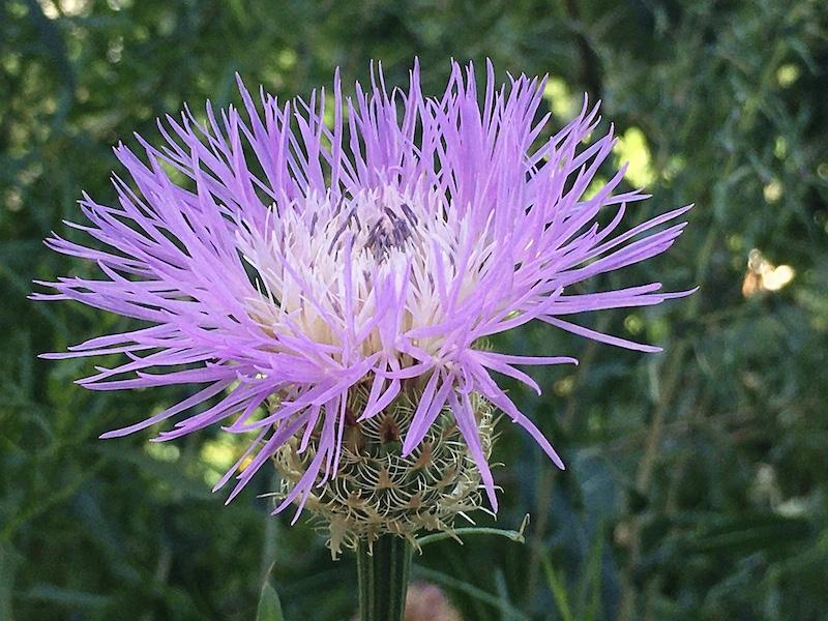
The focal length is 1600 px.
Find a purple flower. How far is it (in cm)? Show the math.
Position in the image: (355, 260)
Endpoints: (34, 296), (686, 208)
Apparent size = sqrt((686 - 34)^2 + (296 - 208)^2) = 658 px
Real size ≈ 8.1 cm
Distance = focal length * real size / apparent size = 1600 * 8.1 / 658 = 19.7 cm
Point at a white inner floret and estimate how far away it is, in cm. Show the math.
Position in the image: (360, 267)
Endpoints: (255, 277), (486, 255)
Apparent size = sqrt((486 - 255)^2 + (277 - 255)^2) = 232 px
Real size ≈ 3.0 cm
Distance = focal length * real size / apparent size = 1600 * 3.0 / 232 = 20.7 cm
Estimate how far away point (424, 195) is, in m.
0.220
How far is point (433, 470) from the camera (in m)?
0.188
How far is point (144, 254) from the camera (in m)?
0.193
